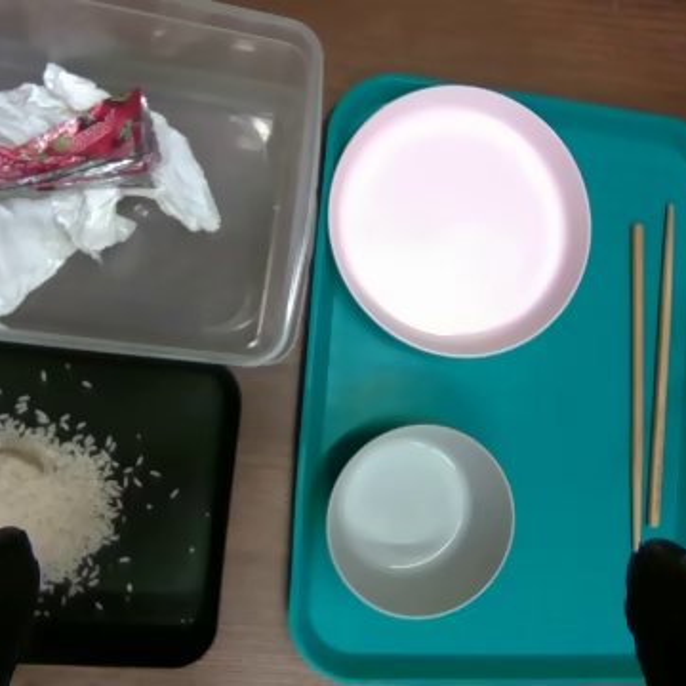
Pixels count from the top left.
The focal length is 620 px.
The separation between the fingertips and the red shiny foil-like wrapper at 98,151 measures 33.7 cm.
Measured sideways from the fingers, the position of the small round white bowl at 420,523 is 5.8 cm to the right.
Along the tool axis, the teal tray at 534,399 sits beyond the tool tip by 31.6 cm.
